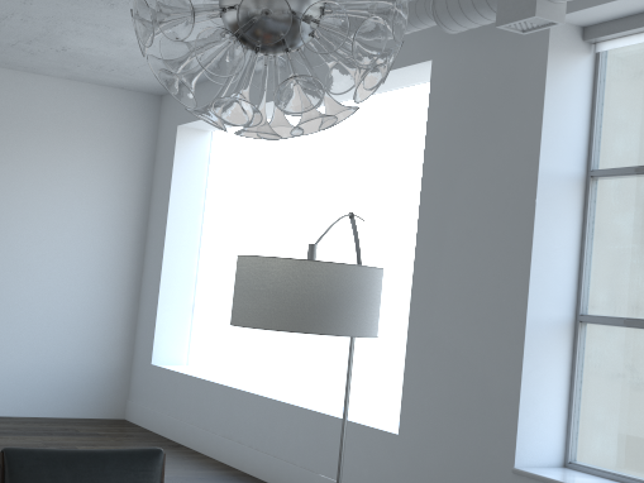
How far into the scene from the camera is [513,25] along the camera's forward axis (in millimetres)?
5001

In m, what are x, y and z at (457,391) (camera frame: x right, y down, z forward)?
(0.75, 0.83, 6.20)

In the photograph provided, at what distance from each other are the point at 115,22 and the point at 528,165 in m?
3.79

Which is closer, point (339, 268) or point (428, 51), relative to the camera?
point (339, 268)

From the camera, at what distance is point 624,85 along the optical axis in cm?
1537

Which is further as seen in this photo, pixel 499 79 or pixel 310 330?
pixel 499 79

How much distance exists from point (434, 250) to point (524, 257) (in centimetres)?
88

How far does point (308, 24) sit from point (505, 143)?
4129mm

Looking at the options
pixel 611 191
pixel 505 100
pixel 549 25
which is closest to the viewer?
pixel 549 25

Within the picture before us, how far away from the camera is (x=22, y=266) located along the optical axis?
10863 mm

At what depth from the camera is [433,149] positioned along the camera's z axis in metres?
6.70

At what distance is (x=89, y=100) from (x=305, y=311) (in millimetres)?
8484

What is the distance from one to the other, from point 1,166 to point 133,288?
1.71m

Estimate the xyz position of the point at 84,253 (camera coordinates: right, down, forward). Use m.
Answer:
(-2.28, 0.11, 11.12)

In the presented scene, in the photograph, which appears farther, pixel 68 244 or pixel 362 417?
pixel 68 244

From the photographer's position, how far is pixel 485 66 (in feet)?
20.6

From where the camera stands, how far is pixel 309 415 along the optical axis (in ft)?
25.5

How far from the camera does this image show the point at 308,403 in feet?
26.8

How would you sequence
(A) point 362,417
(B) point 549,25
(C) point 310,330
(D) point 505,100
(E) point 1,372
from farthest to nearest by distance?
(E) point 1,372 → (A) point 362,417 → (D) point 505,100 → (B) point 549,25 → (C) point 310,330

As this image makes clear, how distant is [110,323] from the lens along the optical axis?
36.9 ft

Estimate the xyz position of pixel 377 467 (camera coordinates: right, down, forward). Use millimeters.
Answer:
(343, 1377, 6890)

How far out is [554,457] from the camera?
5.79 m

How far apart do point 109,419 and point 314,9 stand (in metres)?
9.65
